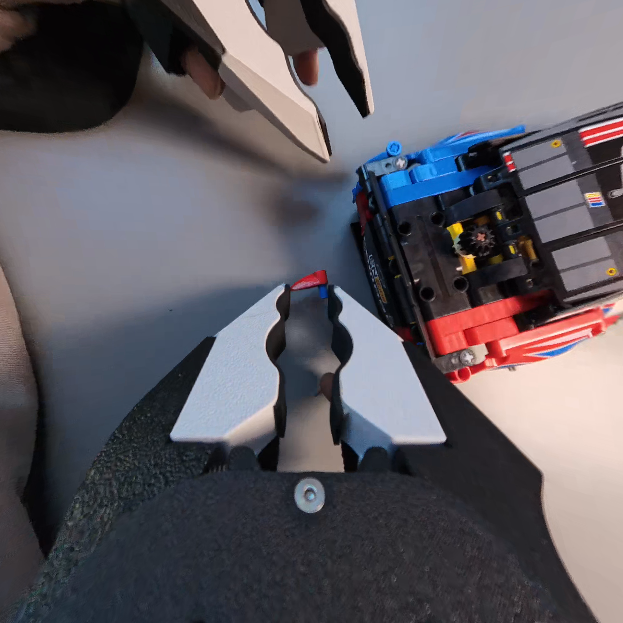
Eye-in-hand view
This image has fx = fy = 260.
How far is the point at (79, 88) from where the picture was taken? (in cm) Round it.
Somewhere near 16 centimetres.

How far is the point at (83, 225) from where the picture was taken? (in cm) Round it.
Somewhere near 17 centimetres.

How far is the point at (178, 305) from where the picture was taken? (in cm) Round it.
Somewhere near 16 centimetres.

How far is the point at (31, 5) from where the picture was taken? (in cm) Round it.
Somewhere near 15 centimetres.

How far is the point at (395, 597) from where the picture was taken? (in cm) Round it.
Somewhere near 4 centimetres.

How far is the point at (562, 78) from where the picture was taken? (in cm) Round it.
Somewhere near 19 centimetres.

